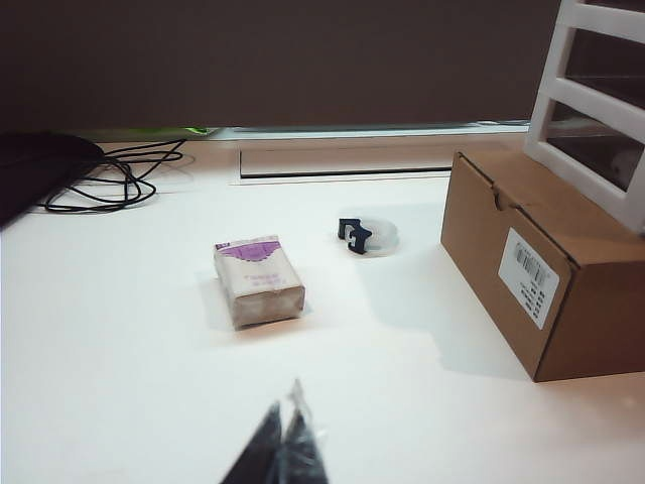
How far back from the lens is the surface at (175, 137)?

It's about 26.2 inches away.

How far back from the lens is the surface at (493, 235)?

It's about 13.1 inches away.

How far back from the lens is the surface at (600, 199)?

It's about 12.0 inches away.

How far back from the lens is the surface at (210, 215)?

It's about 18.8 inches away.

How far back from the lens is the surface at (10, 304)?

It's about 13.9 inches away.

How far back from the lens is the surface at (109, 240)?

It's about 17.1 inches away.

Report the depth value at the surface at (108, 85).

Around 23.6 inches.

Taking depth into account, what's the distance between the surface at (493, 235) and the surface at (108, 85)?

The distance is about 20.7 inches.

